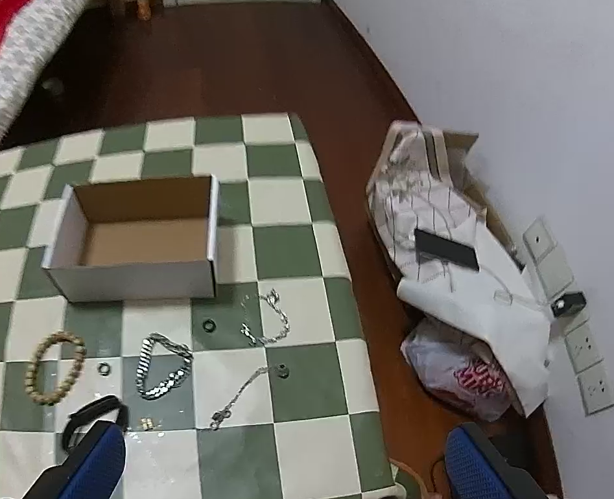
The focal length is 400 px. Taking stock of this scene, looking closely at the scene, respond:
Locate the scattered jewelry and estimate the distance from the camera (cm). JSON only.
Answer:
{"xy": [165, 369], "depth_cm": 37.6}

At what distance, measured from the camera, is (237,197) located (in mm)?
522

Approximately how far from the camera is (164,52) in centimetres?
161.1

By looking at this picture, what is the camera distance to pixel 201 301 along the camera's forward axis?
16.80 inches

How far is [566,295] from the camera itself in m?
0.678

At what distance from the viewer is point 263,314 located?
42.8 cm

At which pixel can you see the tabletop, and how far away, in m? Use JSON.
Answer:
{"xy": [301, 443], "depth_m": 0.352}

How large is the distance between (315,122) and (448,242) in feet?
2.412

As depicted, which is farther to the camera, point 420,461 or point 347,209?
point 347,209

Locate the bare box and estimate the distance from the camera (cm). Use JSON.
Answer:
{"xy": [132, 281], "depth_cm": 38.7}

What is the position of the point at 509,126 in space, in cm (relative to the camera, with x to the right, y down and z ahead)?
(50.8, -32.8, 88.7)

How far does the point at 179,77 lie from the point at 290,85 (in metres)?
0.448

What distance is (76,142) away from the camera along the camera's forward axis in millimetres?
562

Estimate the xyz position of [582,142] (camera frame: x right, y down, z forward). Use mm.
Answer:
(564, -243, 664)

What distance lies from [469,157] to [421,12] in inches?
23.15

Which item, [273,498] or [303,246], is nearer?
[273,498]

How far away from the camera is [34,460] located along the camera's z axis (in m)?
0.292

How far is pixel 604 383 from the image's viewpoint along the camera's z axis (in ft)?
1.984

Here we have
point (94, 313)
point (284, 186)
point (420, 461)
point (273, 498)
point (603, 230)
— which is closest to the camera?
point (273, 498)

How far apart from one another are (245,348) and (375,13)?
1690 mm
